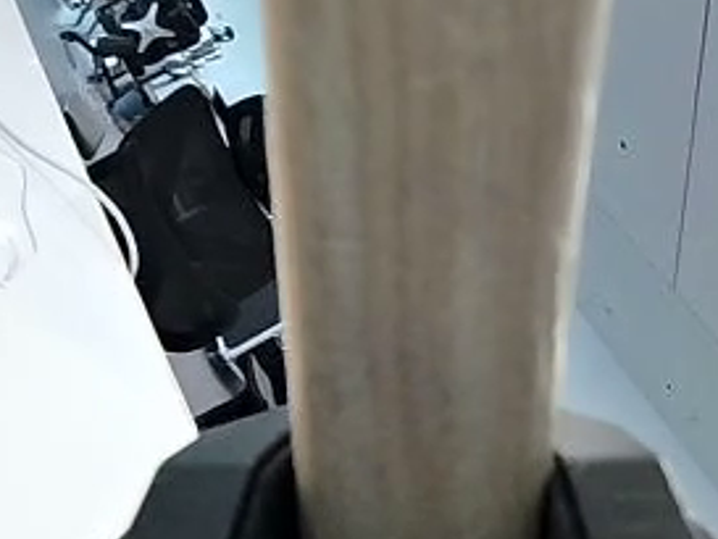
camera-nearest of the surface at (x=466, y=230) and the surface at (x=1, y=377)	surface at (x=466, y=230)
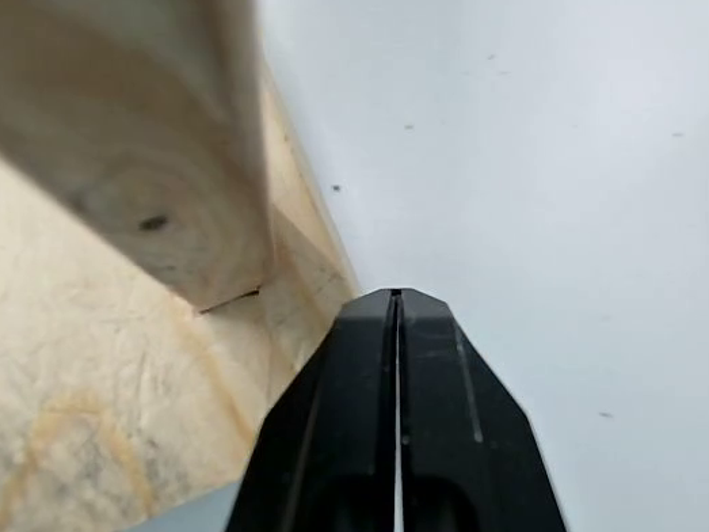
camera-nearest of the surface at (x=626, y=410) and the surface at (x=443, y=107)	surface at (x=626, y=410)
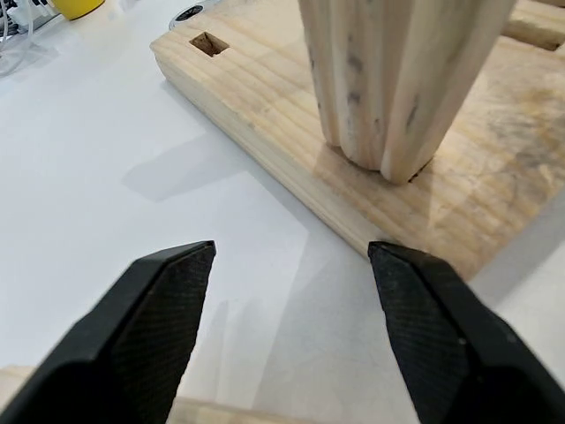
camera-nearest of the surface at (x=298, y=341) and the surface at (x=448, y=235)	surface at (x=448, y=235)
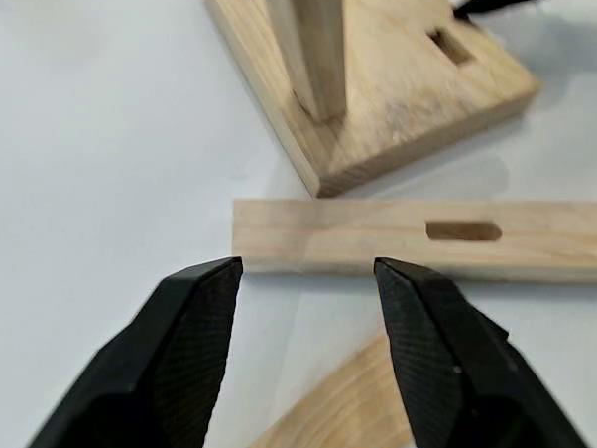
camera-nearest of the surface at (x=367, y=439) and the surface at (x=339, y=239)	surface at (x=367, y=439)
